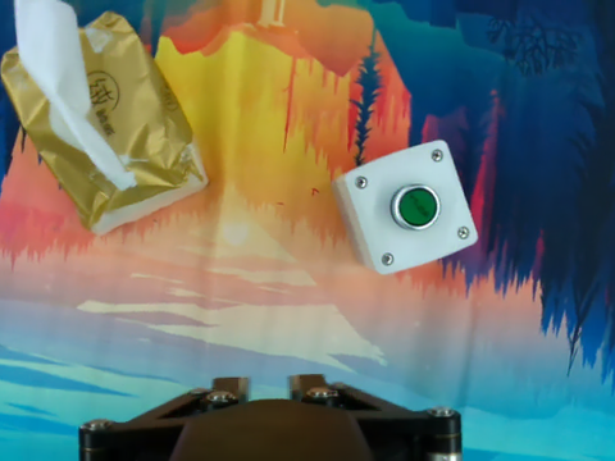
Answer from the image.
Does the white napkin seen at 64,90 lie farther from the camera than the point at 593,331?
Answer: No.
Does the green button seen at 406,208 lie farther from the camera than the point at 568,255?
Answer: No.
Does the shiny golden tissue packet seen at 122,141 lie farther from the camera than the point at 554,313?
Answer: No.
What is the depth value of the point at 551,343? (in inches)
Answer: The point at 551,343 sits about 18.2 inches away.
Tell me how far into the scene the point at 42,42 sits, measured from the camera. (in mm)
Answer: The depth is 337 millimeters.
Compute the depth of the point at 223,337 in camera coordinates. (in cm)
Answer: 43.8 centimeters from the camera.
